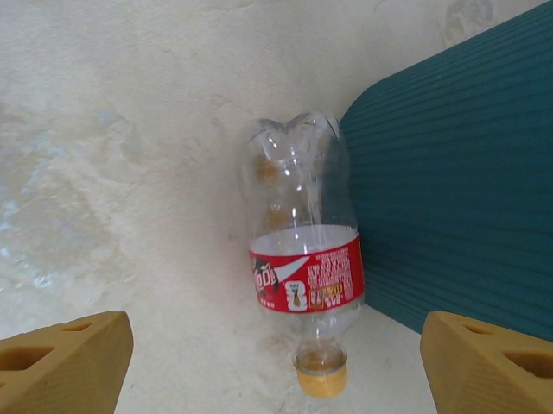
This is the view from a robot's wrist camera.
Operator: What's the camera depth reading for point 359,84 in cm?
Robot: 24.7
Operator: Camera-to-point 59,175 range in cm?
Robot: 16.4
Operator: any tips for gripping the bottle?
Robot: grip gently around the middle, it could crush
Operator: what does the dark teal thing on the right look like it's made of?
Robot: it looks like ridged plastic, though it's hard to be certain from this view.
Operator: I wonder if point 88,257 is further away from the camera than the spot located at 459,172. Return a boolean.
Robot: True
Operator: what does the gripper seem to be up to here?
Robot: it looks like it's lining up to pick up the bottle lying on the floor.
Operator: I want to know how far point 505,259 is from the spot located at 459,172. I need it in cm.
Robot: 3.7
